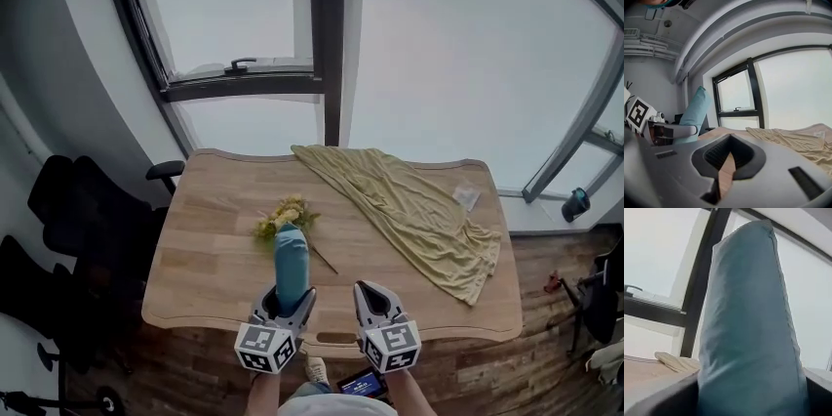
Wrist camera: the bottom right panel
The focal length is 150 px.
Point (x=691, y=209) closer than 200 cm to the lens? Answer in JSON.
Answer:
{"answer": true}
